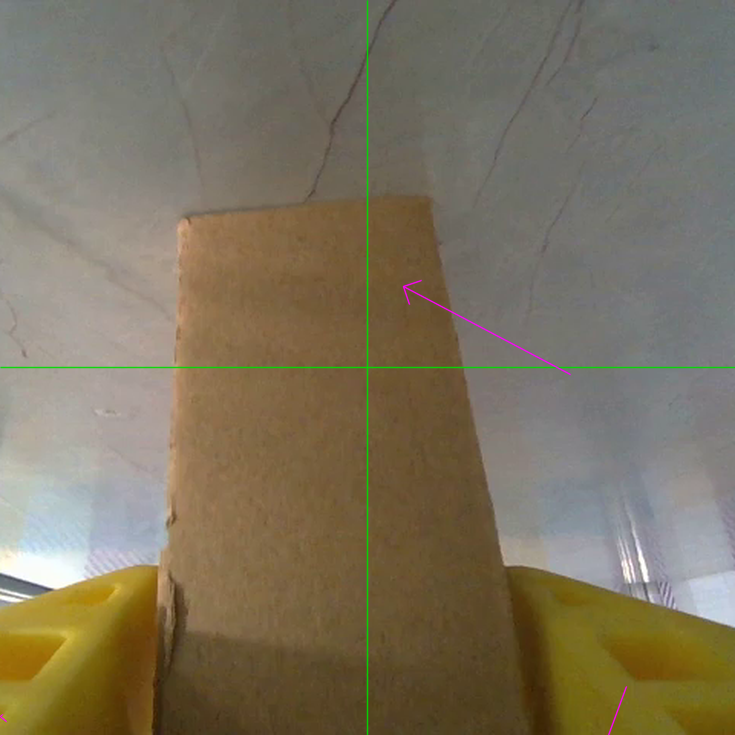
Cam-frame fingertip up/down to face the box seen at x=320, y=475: Up
